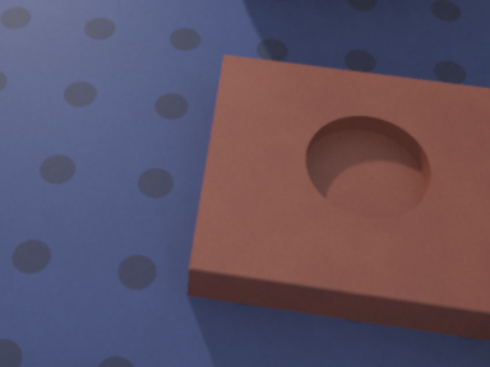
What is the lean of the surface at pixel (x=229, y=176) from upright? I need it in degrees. Around 90 degrees.
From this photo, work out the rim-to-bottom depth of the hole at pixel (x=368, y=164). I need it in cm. Around 0.8 centimetres.
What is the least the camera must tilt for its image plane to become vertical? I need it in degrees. Around 56 degrees.
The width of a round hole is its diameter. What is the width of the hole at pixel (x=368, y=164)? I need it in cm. Around 4.2 centimetres.
